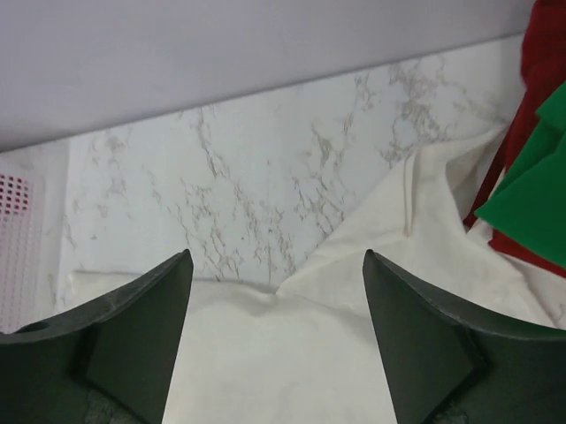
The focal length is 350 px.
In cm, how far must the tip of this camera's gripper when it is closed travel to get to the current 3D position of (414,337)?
6.9

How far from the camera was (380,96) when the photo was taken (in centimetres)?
36.8

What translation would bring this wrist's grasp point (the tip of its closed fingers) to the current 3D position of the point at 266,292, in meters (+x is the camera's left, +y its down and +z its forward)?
(0.015, 0.070, 0.242)

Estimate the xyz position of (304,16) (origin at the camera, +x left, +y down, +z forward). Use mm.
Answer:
(-20, -173, 301)

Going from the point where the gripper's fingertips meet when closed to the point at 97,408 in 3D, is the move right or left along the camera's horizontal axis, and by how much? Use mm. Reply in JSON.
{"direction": "left", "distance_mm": 38}

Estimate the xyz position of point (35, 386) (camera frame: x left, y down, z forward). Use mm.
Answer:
(40, 29, 56)

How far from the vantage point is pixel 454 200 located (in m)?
0.323

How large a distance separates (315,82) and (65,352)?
39.1cm

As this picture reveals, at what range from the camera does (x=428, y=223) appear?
0.332 metres

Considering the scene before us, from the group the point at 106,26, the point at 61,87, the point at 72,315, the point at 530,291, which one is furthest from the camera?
the point at 61,87

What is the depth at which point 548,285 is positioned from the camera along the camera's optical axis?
0.287m

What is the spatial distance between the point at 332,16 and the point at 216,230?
10.47 inches

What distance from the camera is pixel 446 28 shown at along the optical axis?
316 mm

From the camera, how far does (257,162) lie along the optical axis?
41.9 cm

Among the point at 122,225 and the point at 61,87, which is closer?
the point at 61,87

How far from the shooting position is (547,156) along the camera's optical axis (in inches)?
8.40

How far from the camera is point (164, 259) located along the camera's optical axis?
457 millimetres

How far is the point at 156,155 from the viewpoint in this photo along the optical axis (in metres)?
0.488

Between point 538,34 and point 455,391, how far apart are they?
296 millimetres

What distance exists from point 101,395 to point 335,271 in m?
0.304

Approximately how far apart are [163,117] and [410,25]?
0.341 metres

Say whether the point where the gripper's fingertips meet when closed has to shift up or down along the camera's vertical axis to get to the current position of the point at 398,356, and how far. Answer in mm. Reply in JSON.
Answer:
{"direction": "down", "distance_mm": 24}

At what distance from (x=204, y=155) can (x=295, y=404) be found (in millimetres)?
313

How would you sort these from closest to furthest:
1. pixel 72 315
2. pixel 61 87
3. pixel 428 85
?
pixel 72 315 < pixel 428 85 < pixel 61 87

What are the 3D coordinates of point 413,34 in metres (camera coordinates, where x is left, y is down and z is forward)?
(-0.125, -0.169, 0.325)

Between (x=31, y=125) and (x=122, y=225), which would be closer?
(x=122, y=225)
